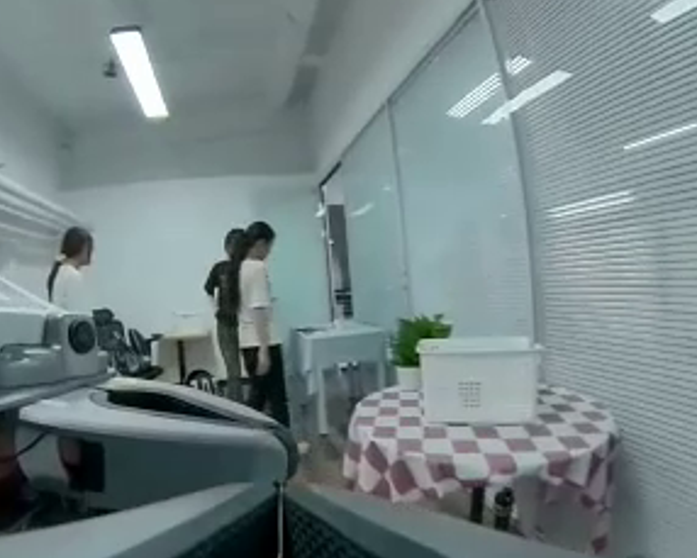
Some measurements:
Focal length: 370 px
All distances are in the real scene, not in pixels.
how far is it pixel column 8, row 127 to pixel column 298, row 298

It's about 3.56 m.

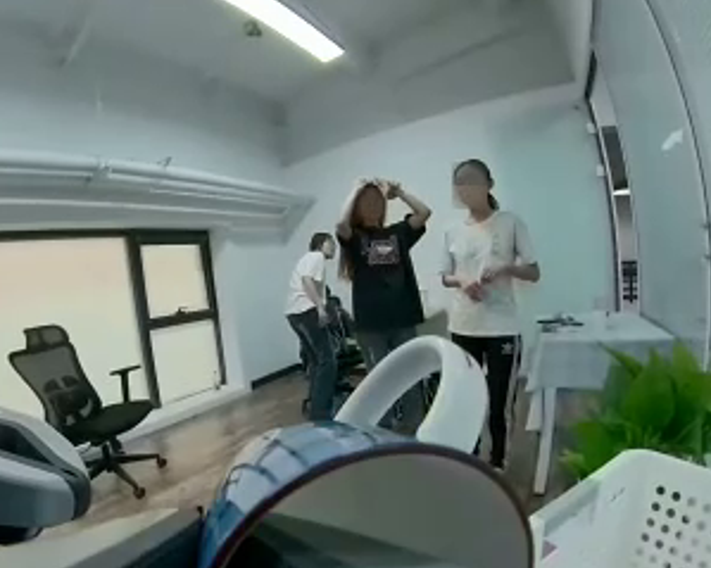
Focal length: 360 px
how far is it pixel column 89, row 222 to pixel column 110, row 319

It's about 0.90 m.

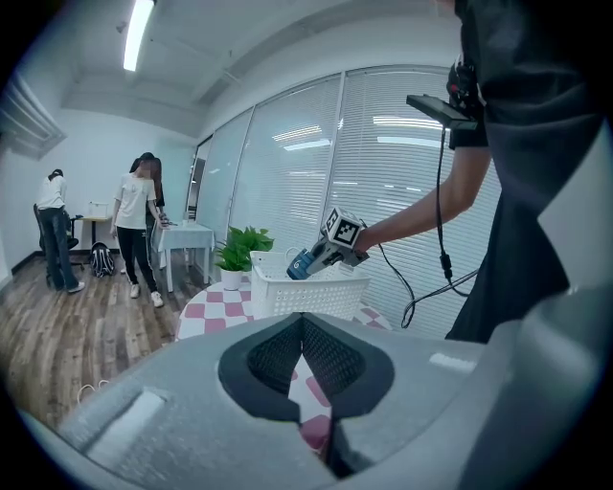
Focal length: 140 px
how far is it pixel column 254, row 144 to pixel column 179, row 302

It's about 1.93 m.

